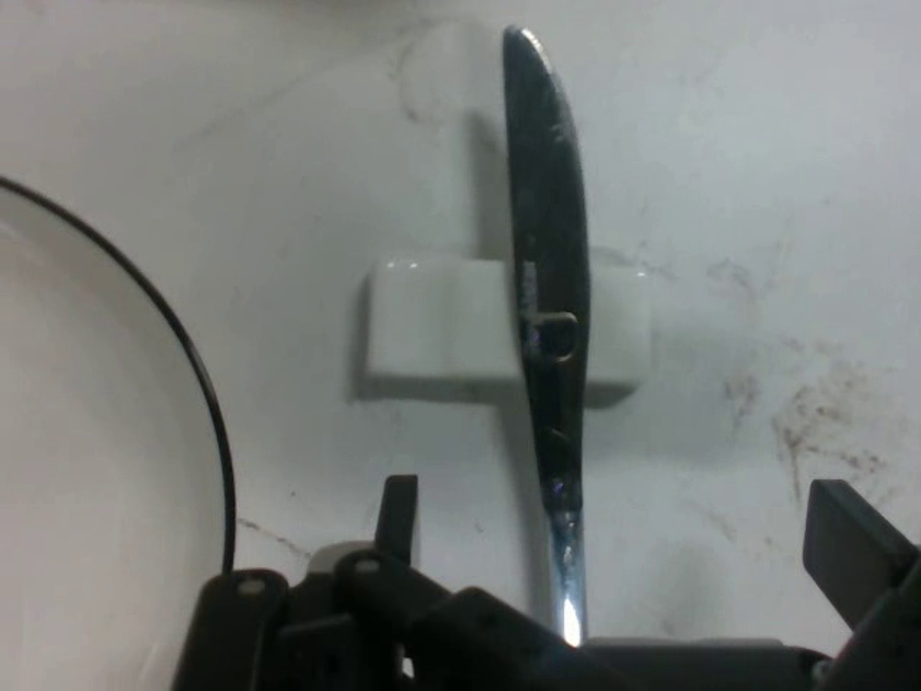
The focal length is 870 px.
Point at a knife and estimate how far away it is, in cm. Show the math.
Position in the image: (544, 215)
Edge pixels: (519, 336), (589, 333)
Span in pixels = sqrt((589 - 519)^2 + (336 - 333)^2) = 70 px
Real span: about 1.7 cm
Depth = focal length * real span / span in pixels = 870 * 1.7 / 70 = 21.1 cm
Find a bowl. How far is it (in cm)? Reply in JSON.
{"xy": [85, 475], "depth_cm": 22.1}
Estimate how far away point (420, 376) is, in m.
0.214
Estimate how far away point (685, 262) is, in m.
0.233
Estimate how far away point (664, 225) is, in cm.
23.4
